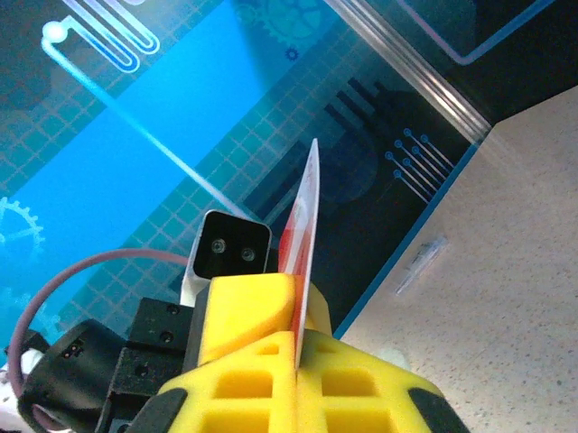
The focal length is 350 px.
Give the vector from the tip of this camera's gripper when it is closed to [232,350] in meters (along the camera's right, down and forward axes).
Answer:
(-0.019, 0.006, 0.016)

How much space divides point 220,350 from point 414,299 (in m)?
0.476

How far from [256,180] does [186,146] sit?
148 millimetres

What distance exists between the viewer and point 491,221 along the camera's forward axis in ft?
1.677

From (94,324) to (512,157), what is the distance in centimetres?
65.0

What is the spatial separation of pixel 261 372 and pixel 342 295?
26.23 inches

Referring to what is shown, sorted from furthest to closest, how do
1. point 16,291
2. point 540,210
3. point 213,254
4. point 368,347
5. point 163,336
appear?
point 16,291
point 368,347
point 540,210
point 213,254
point 163,336

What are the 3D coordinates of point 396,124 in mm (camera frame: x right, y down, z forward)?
(235, -212, 786)

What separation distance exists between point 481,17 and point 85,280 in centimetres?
84.9

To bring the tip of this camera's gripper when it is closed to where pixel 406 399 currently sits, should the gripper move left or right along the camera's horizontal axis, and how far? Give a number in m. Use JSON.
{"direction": "right", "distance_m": 0.018}

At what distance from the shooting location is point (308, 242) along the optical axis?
8.8 cm

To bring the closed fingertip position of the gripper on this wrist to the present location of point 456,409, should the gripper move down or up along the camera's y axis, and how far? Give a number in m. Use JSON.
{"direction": "down", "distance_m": 0.146}

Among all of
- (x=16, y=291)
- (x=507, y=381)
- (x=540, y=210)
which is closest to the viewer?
(x=507, y=381)

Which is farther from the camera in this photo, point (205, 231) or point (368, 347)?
point (368, 347)

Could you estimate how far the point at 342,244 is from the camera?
2.386ft

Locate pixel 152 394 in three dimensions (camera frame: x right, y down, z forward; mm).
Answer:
(-59, 74, 149)

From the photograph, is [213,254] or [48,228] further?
[48,228]

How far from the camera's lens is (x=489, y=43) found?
65.7 cm

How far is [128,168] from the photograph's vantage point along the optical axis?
2.128ft

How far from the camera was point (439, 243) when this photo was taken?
0.572 meters

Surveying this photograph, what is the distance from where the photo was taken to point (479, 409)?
31.4 centimetres

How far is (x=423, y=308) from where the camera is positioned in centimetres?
49.3

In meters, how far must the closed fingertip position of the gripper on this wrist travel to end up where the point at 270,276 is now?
0.033

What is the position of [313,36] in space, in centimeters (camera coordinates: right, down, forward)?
(5.1, -39.9, 76.4)

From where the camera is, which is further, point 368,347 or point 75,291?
point 75,291

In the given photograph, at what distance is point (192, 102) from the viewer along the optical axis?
688 mm

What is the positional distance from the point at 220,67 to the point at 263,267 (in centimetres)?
61.4
